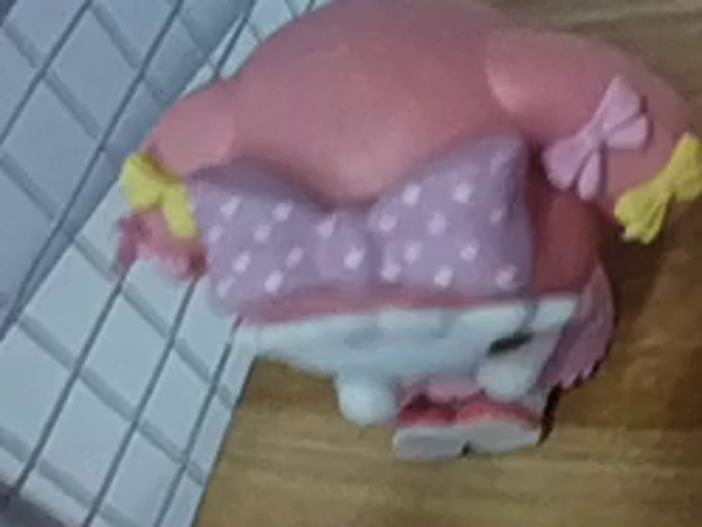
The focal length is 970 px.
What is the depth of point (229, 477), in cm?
13.0
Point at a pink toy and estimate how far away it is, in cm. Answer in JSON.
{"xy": [387, 193], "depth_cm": 8.0}
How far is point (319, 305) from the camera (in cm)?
8.2
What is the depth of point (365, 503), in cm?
12.0
